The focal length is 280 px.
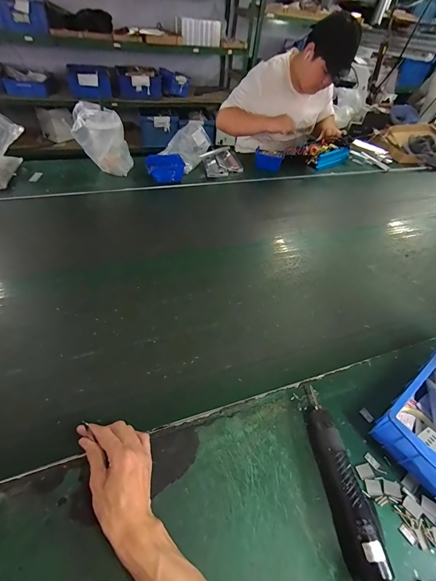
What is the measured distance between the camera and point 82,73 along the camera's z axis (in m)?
2.100

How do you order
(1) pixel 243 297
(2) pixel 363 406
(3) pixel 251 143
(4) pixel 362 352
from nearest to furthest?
1. (2) pixel 363 406
2. (4) pixel 362 352
3. (1) pixel 243 297
4. (3) pixel 251 143

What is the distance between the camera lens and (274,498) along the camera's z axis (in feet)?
1.270

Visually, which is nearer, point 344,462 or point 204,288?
point 344,462

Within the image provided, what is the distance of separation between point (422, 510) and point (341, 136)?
4.597ft

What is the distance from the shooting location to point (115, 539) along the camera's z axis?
30.1 cm

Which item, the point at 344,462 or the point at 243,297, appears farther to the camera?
the point at 243,297

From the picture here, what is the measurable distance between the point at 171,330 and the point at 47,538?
34.2 centimetres

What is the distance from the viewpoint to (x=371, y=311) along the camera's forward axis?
66.3 centimetres

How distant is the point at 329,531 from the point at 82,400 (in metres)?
0.402

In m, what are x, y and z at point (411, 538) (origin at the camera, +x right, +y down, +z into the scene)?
(0.259, 0.333, 0.373)

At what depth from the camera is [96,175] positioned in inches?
38.64

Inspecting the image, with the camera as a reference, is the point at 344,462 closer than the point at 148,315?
Yes

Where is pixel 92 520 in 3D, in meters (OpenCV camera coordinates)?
(-0.157, 0.288, 0.345)

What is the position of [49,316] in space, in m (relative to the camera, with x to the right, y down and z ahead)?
(-0.392, 0.060, 0.641)

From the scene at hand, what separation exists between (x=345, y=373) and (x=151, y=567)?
0.418 meters

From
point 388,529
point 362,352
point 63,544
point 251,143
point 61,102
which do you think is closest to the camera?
point 63,544

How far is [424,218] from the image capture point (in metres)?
1.016

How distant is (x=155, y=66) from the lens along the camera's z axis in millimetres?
2256

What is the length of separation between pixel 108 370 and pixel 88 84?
8.135 ft

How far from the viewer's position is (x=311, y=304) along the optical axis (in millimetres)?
671

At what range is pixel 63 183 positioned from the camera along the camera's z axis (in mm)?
908

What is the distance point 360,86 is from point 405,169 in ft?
2.055
